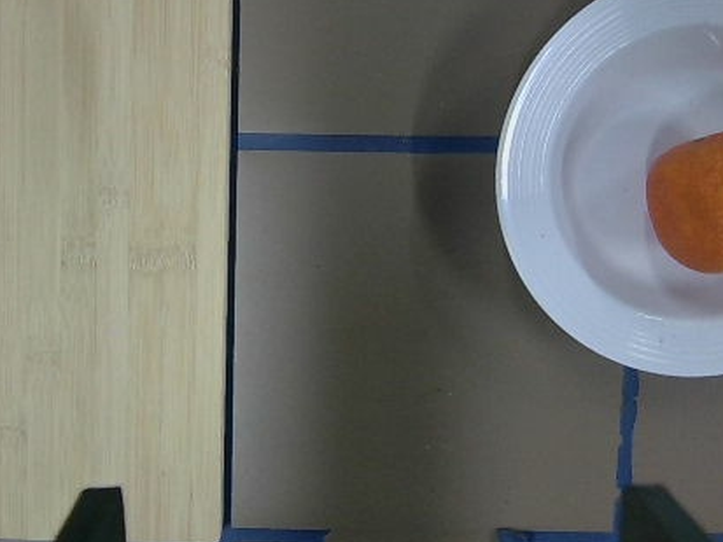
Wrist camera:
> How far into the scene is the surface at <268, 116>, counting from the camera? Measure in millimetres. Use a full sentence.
The surface at <268, 116> has a depth from the camera of 452 mm.
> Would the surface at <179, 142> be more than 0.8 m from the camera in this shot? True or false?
False.
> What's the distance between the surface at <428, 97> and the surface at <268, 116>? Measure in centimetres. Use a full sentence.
As the crow flies, the surface at <428, 97> to the surface at <268, 116> is 9.1 cm.
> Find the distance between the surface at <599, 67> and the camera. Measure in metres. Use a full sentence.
The surface at <599, 67> has a depth from the camera of 0.437 m.
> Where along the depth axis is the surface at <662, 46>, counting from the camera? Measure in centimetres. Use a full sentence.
The surface at <662, 46> lies at roughly 44.1 cm from the camera.
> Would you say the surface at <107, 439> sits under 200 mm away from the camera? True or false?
False.
